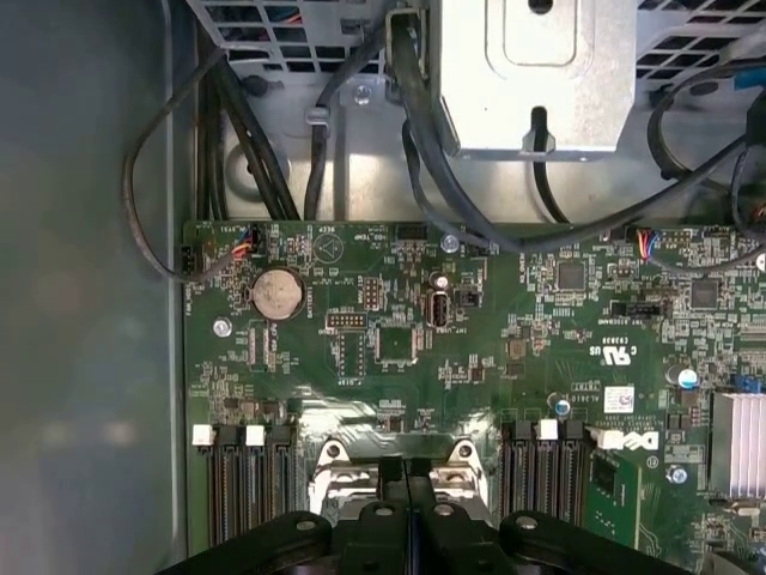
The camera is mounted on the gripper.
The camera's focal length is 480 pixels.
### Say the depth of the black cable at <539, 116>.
roughly 115 mm

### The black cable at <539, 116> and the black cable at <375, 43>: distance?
roughly 78 mm

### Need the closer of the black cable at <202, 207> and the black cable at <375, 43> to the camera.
the black cable at <375, 43>

